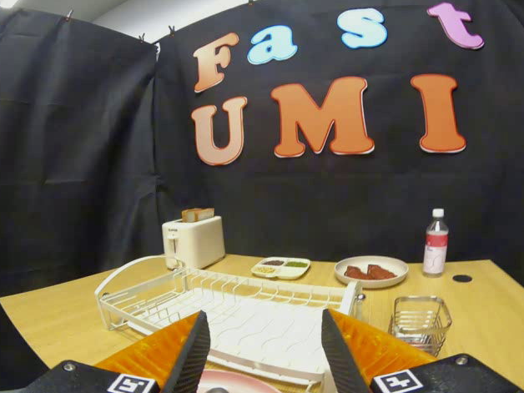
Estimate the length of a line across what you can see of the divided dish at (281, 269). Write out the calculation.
Physical span ≈ 16.0 cm
Edges: (251, 268), (309, 268)
Span in the image = 309 - 251 = 58 px
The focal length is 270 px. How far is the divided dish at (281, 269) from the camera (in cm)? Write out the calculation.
Distance = focal length * physical span / span in the image = 270 * 16.0 / 58 = 74.5 cm
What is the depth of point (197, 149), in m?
1.151
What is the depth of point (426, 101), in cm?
71.4
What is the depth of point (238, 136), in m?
1.053
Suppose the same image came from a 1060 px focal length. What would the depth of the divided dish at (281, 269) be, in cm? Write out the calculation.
Distance = focal length * physical span / span in the image = 1060 * 16.0 / 58 = 292.4 cm
